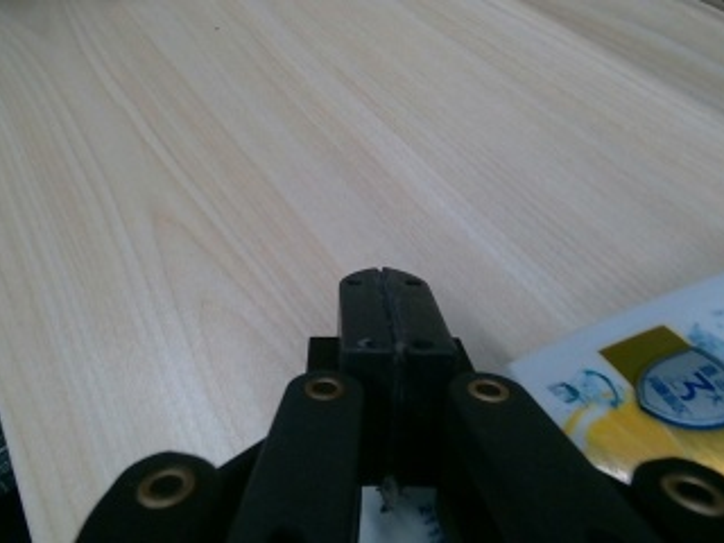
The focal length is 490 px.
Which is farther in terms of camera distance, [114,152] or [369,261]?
[114,152]

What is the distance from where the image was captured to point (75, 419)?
133 millimetres

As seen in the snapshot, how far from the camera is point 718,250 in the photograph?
0.412 feet

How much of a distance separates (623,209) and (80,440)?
160mm

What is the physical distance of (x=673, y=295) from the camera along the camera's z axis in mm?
122

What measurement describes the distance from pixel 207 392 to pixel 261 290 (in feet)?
0.105

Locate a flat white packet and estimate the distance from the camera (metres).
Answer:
(686, 374), 0.113 metres

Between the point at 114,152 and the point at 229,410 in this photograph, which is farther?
the point at 114,152

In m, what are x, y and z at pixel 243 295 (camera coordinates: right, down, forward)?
(-0.035, 0.007, 0.142)

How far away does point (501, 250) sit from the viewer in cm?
13.5

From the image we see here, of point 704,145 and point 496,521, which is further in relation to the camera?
point 704,145

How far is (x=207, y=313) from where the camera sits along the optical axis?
0.464 feet

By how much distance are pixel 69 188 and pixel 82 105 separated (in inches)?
1.74

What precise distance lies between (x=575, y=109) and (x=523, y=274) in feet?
0.191

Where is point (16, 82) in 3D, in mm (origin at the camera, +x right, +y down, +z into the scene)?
(-157, -86, 213)

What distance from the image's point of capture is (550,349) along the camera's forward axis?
121mm

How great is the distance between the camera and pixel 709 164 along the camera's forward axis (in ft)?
0.447

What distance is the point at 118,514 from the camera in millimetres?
49
